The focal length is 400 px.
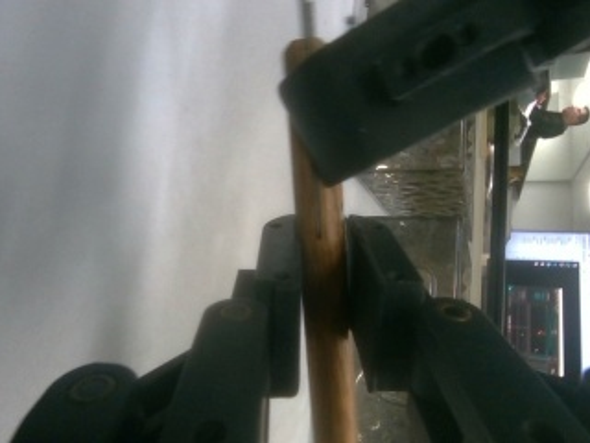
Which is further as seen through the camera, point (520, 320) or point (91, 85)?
point (520, 320)

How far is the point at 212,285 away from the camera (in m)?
0.147

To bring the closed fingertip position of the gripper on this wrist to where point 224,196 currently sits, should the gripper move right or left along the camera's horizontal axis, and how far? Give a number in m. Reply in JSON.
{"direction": "left", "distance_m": 0.034}

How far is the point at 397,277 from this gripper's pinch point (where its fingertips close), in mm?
42

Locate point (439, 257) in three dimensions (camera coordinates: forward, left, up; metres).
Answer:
(0.247, -0.089, -0.022)

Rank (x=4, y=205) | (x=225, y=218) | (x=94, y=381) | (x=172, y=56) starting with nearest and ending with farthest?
1. (x=94, y=381)
2. (x=4, y=205)
3. (x=172, y=56)
4. (x=225, y=218)

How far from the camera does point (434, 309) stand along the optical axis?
0.067 meters

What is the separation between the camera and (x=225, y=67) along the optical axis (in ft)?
0.493

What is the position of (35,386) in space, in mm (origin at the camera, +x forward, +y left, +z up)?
(88, 58, -37)

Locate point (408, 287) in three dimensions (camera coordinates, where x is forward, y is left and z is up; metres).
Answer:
(0.069, -0.019, -0.011)

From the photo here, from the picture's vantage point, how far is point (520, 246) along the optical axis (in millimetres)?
2921

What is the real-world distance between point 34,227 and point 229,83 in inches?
3.58

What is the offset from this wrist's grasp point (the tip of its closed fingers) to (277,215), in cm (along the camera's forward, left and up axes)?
(8.0, 1.5, 1.0)

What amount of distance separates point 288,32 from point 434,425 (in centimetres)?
18.6

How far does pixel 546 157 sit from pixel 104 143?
417.8cm

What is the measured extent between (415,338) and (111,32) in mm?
104

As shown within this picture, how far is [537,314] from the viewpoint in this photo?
151.1cm

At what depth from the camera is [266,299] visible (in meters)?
0.072

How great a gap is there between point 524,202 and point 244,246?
13.205 feet

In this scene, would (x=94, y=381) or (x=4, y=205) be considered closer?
(x=94, y=381)

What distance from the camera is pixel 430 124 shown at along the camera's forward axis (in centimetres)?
7.0

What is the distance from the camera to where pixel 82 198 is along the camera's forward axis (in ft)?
0.318

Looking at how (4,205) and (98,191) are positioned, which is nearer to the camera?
(4,205)

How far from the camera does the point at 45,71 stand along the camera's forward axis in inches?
3.45

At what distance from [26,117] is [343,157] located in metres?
0.068

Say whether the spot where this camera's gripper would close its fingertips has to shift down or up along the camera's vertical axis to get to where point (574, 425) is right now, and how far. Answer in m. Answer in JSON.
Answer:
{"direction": "down", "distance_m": 0.017}

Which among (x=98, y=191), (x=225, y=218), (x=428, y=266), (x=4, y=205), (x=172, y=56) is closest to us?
(x=4, y=205)
